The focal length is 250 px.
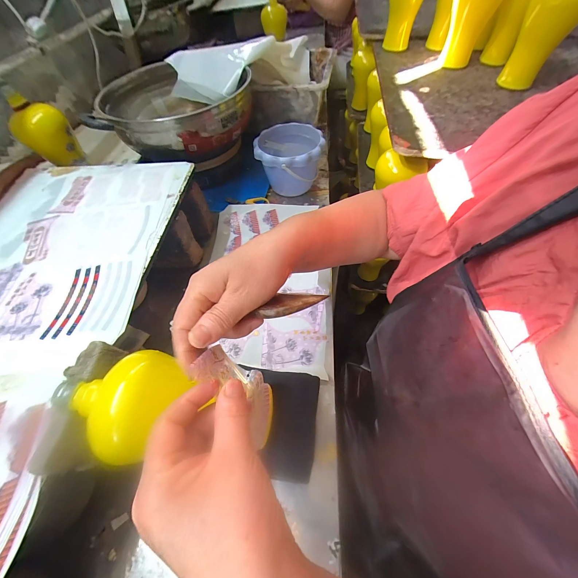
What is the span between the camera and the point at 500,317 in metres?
0.192

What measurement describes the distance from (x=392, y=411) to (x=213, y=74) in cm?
89.5

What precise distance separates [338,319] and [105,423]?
0.863m

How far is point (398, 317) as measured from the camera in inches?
10.30

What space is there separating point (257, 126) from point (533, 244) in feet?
2.778

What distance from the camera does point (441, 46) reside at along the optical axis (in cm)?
67.5

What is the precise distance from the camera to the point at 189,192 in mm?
474

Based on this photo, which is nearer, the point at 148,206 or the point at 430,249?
the point at 430,249

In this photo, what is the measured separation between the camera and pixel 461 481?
0.180 metres

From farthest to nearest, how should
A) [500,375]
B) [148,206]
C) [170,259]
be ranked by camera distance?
[170,259], [148,206], [500,375]

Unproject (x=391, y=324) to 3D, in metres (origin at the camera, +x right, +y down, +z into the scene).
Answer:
(0.109, 0.037, 0.268)

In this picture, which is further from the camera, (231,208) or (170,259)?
(231,208)

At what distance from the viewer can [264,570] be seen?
0.124m

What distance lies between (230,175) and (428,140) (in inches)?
17.48

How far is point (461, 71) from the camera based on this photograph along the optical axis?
61.7 centimetres

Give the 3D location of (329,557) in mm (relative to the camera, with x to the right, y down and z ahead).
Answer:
(45, 303, 285)

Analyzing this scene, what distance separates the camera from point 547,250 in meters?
0.172

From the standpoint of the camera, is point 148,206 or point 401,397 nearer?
point 401,397

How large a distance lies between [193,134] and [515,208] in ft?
1.739

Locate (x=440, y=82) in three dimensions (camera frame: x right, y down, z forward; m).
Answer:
(0.354, -0.482, 0.589)

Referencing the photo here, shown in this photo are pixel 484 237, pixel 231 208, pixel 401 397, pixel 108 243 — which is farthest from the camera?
pixel 231 208

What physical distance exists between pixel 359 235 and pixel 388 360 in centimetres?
14.6

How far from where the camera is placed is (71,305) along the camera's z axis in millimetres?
339
